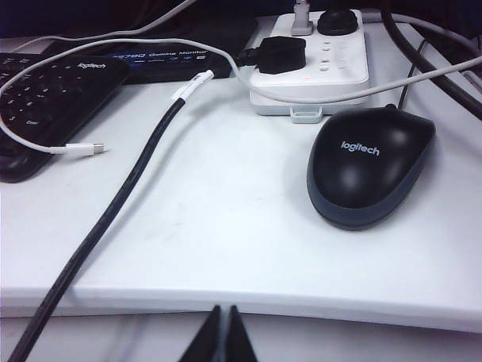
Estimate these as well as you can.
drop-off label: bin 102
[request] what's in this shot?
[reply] A white desk with a black mouse, a black keyboard, a white power strip and several black and white cables, with a dark gripper tip at the bottom edge.
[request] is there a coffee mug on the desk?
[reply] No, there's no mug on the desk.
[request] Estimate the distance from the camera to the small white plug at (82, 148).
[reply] 26.5 cm
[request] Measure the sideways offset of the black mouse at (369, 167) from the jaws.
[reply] right 6.4 cm
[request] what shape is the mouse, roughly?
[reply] a rounded oval
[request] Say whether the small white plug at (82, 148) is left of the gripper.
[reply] yep
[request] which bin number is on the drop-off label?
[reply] bin 102
